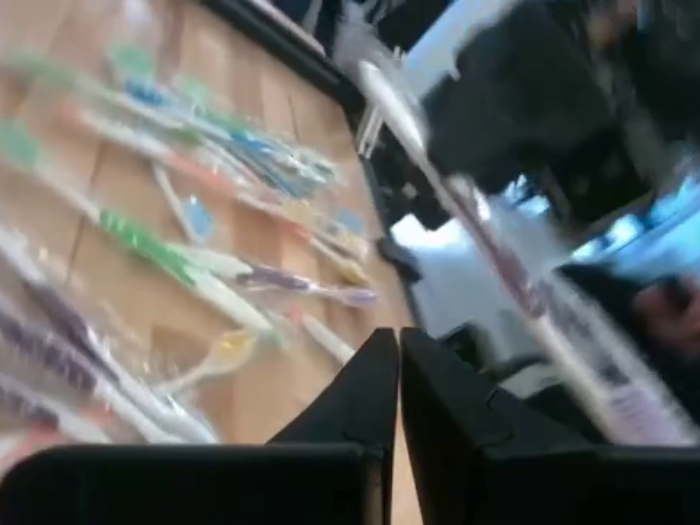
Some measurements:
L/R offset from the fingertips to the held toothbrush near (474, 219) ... Right by 3.3 centimeters.
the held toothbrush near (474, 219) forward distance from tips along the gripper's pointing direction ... 7.8 centimeters.
